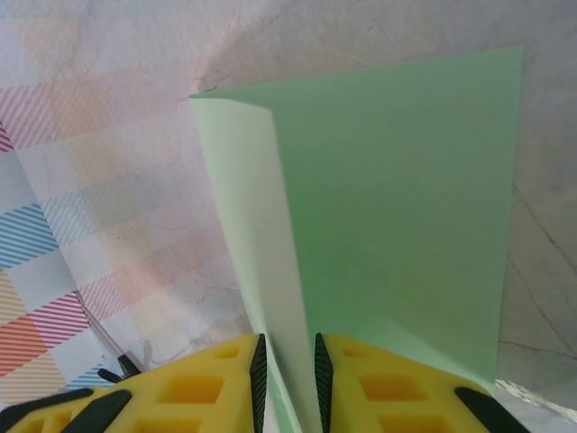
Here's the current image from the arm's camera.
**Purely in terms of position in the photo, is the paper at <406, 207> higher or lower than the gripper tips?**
higher

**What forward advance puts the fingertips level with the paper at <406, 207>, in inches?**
0.2 inches

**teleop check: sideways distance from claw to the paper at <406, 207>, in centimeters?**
2.6 centimeters to the right

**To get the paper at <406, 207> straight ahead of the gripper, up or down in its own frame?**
up

